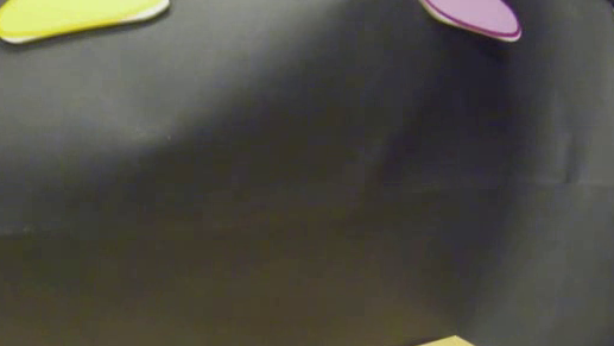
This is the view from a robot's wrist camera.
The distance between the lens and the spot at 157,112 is 24.4 cm.
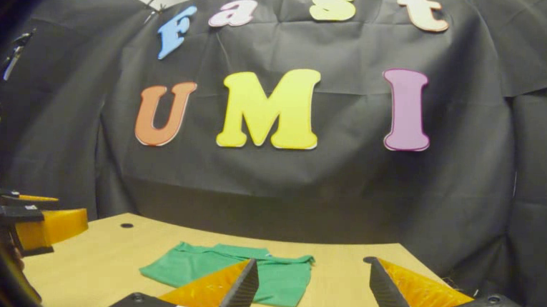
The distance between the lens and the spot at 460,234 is 50.9 cm.
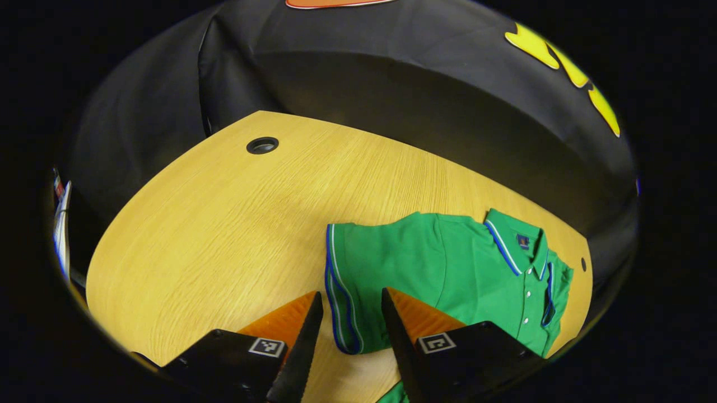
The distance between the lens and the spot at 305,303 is 10.6 cm.
